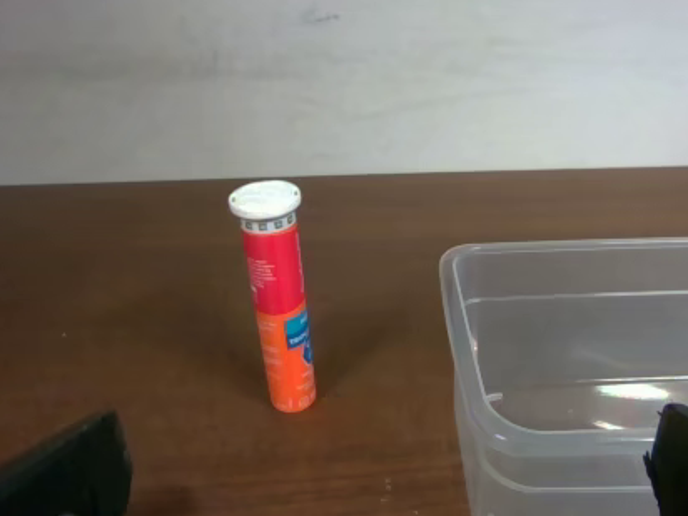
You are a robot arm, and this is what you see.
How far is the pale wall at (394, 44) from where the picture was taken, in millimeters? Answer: 559 millimeters.
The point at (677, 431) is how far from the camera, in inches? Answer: 3.3 inches.
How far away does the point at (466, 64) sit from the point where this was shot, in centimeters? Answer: 56.7 centimeters.
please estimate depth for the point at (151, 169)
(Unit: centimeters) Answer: 64.1 centimeters.
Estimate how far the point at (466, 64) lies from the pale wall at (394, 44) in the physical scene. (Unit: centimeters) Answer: 8.0 centimeters.
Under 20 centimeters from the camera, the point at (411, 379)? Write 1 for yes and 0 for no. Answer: 0
